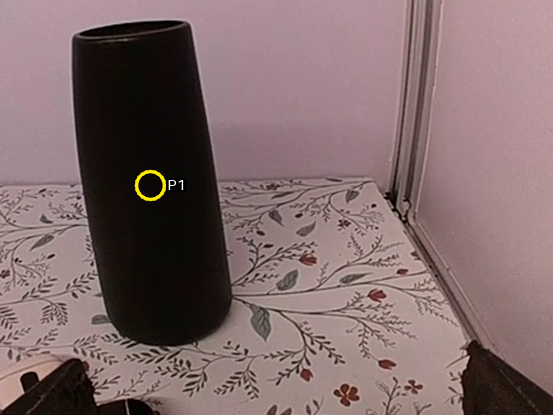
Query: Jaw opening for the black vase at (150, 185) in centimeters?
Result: approx. 8.5 cm
